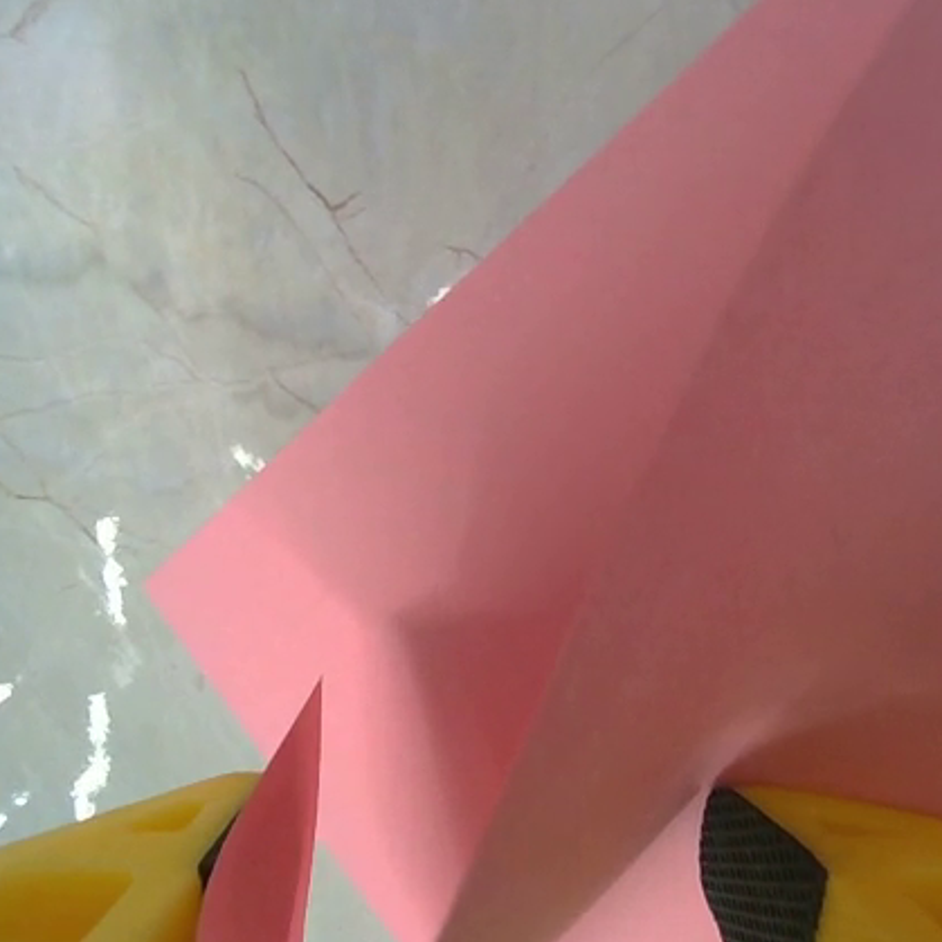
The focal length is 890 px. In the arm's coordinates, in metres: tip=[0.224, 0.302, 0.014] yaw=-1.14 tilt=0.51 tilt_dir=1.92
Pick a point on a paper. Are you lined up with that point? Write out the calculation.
Paper: pixel (257, 891)
Going straight down, the gripper lands at: (553, 763)
Error right in the image ≈ -0.015 m
Error up in the image ≈ 0.003 m
Image right, in the arm's axes = (cos(yaw), sin(yaw)) = (cos(-1.14), sin(-1.14)) = (0.418, -0.909)
Image up, in the arm's axes = (-sin(yaw), cos(yaw)) = (0.909, 0.418)
Move = error right × image right + error up × image up = -0.015 × (0.418, -0.909) + 0.003 × (0.909, 0.418) = (-0.004, 0.015) m
Target = tip + move = (0.224, 0.302) + (-0.004, 0.015) = (0.220, 0.317) m
Length of the move = √((-0.004)² + 0.015²) = 0.016 m
Lined up (within 0.02 m)? 0.016 < 0.02, so yes
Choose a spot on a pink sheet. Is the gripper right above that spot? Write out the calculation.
Pink sheet: pixel (803, 464)
Going straight down, the gripper lands at: (553, 763)
Error right in the image ≈ 0.024 m
Error up in the image ≈ 0.042 m
Image right, in the arm's axes = (cos(yaw), sin(yaw)) = (cos(-1.14), sin(-1.14)) = (0.418, -0.909)
Image up, in the arm's axes = (-sin(yaw), cos(yaw)) = (0.909, 0.418)
Move = error right × image right + error up × image up = 0.024 × (0.418, -0.909) + 0.042 × (0.909, 0.418) = (0.048, -0.004) m
Target = tip + move = (0.224, 0.302) + (0.048, -0.004) = (0.272, 0.298) m
Length of the move = √(0.048² + (-0.004)²) = 0.048 m
Lined up (within 0.02 m)? 0.048 ≥ 0.02, so no
